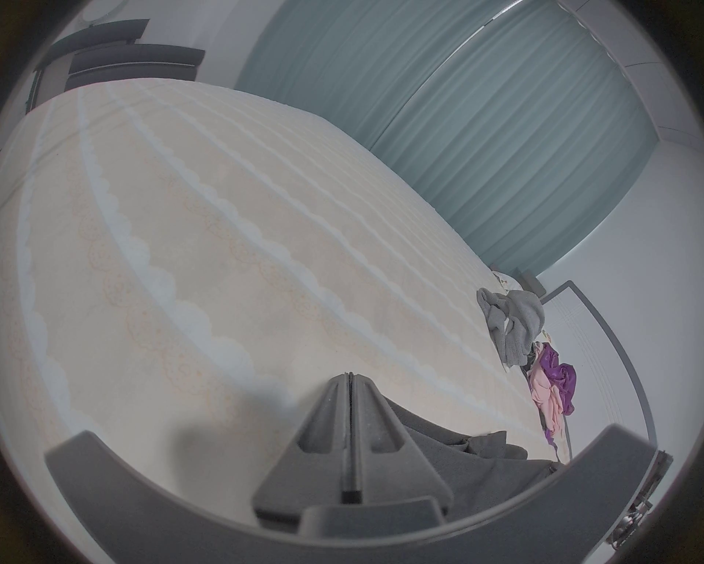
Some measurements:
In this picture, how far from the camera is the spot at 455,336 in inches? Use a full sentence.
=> Looking through the camera, the spot at 455,336 is about 9.0 in away.
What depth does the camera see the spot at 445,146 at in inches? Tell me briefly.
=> The depth at the spot at 445,146 is 41.6 in.
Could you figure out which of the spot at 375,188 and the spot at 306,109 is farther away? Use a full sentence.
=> Of the pair the spot at 375,188 and the spot at 306,109, the one farther out is the spot at 306,109.
